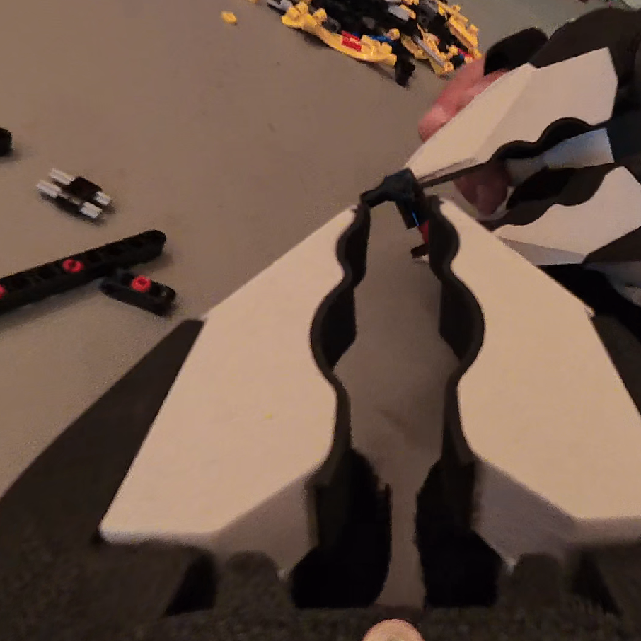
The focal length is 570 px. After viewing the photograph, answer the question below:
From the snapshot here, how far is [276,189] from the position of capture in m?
0.283

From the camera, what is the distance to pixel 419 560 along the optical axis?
197mm

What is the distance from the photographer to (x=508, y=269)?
0.102 meters

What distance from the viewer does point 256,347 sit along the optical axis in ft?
0.303

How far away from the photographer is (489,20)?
0.644 m

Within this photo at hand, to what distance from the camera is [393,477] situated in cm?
21.1

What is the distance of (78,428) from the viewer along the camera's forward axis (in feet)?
0.273

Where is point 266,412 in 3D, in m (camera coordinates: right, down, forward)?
(-0.006, 0.012, 0.081)

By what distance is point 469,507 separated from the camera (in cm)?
7.4

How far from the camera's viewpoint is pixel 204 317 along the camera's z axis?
100 millimetres

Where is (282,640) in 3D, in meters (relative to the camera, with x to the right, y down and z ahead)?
(-0.003, 0.028, 0.055)
